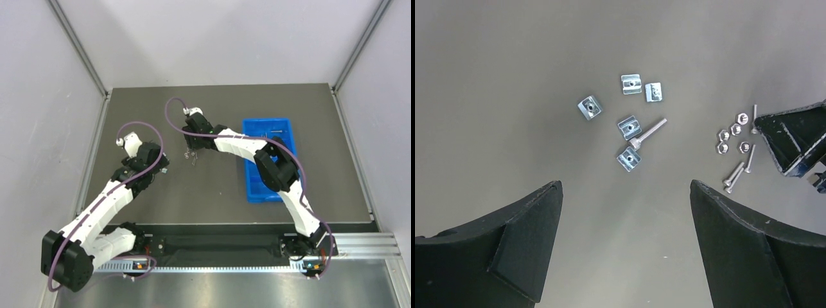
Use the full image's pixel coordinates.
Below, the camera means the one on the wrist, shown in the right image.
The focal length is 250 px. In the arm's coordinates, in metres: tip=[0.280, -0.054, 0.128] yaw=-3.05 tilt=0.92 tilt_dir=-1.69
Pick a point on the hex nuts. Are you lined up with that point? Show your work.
Hex nuts: at (735, 129)
Going straight down, the gripper lands at: (597, 175)
Offset right in the picture ~ 0.162 m
Offset up in the picture ~ 0.051 m
Picture right, in the arm's axes = (cos(yaw), sin(yaw)) = (cos(-3.05), sin(-3.05)) = (-0.996, -0.091)
Picture up, in the arm's axes = (-sin(yaw), cos(yaw)) = (0.091, -0.996)
Move = offset right * picture right + offset up * picture up = 0.162 * (-0.996, -0.091) + 0.051 * (0.091, -0.996) = (-0.157, -0.066) m
Target = tip + move = (0.280, -0.054) + (-0.157, -0.066) = (0.123, -0.120) m
Distance to move = sqrt((-0.157)**2 + (-0.066)**2) = 0.170 m
Lined up (within 0.02 m)? 0.170 >= 0.02, so no
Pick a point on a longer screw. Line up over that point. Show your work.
Longer screw: at (647, 132)
Going straight down, the gripper lands at: (597, 175)
Offset right in the picture ~ 0.051 m
Offset up in the picture ~ 0.044 m
Picture right, in the arm's axes = (cos(yaw), sin(yaw)) = (cos(-3.05), sin(-3.05)) = (-0.996, -0.091)
Picture up, in the arm's axes = (-sin(yaw), cos(yaw)) = (0.091, -0.996)
Move = offset right * picture right + offset up * picture up = 0.051 * (-0.996, -0.091) + 0.044 * (0.091, -0.996) = (-0.047, -0.048) m
Target = tip + move = (0.280, -0.054) + (-0.047, -0.048) = (0.233, -0.102) m
Distance to move = sqrt((-0.047)**2 + (-0.048)**2) = 0.067 m
Lined up before moving (within 0.02 m)? 0.067 >= 0.02, so no
